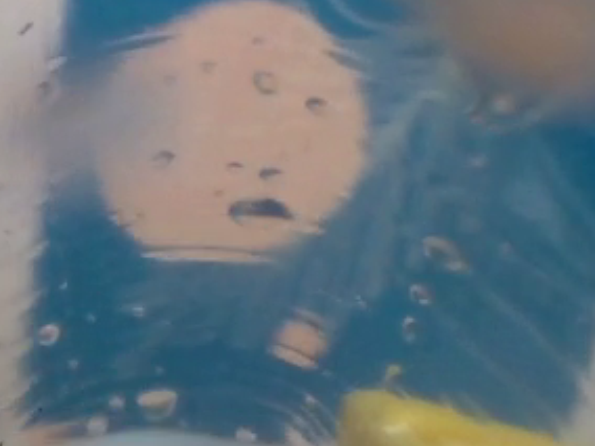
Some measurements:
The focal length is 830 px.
depth from camera for the point at (x=141, y=82)
[centimetres] Answer: 47.3cm.
Can you tell me which is farther away, the point at (x=164, y=233) or the point at (x=93, y=13)? Answer: The point at (x=164, y=233).
How far into the scene is the point at (x=543, y=285), counting from the camera, in centimetres? Answer: 62.2cm.
Report the depth value at the point at (x=359, y=281). [centimetres] Answer: 57.8cm.
